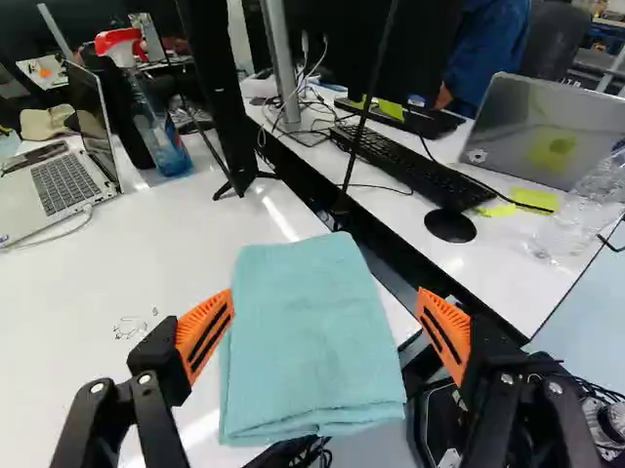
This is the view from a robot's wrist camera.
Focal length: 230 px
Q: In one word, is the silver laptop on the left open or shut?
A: Open
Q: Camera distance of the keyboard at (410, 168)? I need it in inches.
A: 20.3
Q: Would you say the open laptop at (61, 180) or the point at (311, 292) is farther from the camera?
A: open laptop
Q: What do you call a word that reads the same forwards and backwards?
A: A palindrome
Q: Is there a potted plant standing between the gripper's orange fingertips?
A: No, there isn't
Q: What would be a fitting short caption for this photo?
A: Robot gripper with teal cloth in an office
